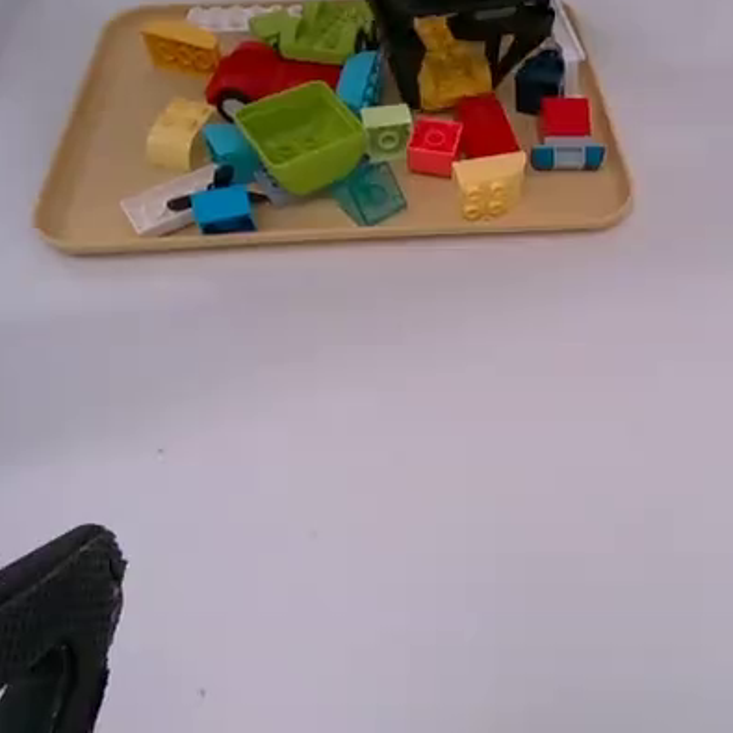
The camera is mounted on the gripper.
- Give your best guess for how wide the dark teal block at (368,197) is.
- approximately 4.0 cm
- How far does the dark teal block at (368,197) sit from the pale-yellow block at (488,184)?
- approximately 7.8 cm
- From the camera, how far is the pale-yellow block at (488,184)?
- approximately 45.0 cm
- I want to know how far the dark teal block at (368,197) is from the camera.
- approximately 46.4 cm
